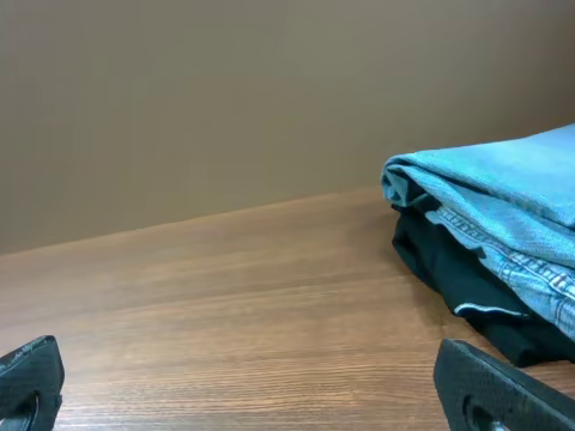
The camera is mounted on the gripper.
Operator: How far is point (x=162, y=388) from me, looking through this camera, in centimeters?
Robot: In this image, the depth of point (x=162, y=388) is roughly 33.6 cm.
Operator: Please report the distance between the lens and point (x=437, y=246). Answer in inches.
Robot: Along the camera's viewing axis, point (x=437, y=246) is 14.9 in out.
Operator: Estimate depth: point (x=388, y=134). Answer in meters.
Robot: The camera is separated from point (x=388, y=134) by 0.576 m.
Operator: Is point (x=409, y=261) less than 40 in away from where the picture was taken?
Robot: Yes.
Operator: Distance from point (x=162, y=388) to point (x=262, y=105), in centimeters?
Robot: The vector from point (x=262, y=105) to point (x=162, y=388) has a length of 39.4 cm.
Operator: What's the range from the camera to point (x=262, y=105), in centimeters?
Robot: The range from the camera to point (x=262, y=105) is 56.4 cm.
